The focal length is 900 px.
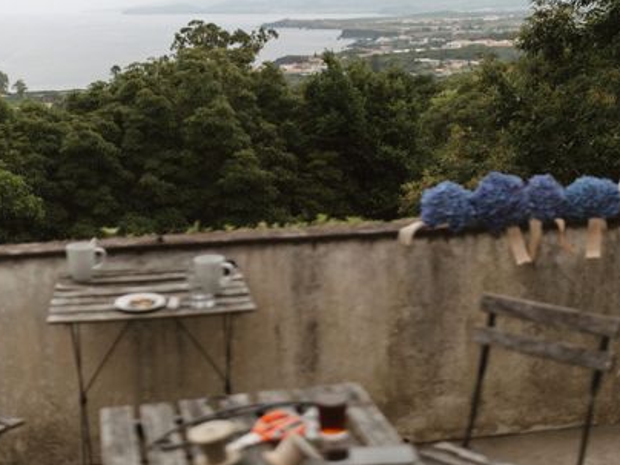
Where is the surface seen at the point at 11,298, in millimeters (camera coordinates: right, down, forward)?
(-1265, 281, 3866)

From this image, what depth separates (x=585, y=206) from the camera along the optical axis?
4199 millimetres

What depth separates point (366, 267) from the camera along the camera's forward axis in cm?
413

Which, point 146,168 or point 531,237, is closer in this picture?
point 531,237

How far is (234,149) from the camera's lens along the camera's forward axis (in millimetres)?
32052

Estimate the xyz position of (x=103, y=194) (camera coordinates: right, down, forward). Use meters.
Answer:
(-7.19, -1.33, 31.82)

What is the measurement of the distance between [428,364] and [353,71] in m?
34.6

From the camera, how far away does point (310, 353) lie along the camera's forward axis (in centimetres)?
416

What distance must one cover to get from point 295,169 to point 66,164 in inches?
325

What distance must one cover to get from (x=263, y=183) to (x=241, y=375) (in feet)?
91.9

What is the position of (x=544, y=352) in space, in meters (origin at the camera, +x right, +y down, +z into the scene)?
(0.85, 0.43, 3.22)

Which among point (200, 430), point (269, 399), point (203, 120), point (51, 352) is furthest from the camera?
point (203, 120)

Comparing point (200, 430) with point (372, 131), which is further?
point (372, 131)

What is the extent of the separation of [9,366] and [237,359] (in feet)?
3.21

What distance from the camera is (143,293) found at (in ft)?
11.5

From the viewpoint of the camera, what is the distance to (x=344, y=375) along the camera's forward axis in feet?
13.8

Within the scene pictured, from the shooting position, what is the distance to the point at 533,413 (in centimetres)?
444

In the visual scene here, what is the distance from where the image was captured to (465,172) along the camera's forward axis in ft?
65.8

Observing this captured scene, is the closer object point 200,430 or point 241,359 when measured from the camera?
point 200,430

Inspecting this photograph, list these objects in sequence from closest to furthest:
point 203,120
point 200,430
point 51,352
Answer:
1. point 200,430
2. point 51,352
3. point 203,120

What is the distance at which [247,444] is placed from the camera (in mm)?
2393

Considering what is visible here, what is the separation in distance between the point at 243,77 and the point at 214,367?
102ft

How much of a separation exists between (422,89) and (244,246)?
4121 centimetres
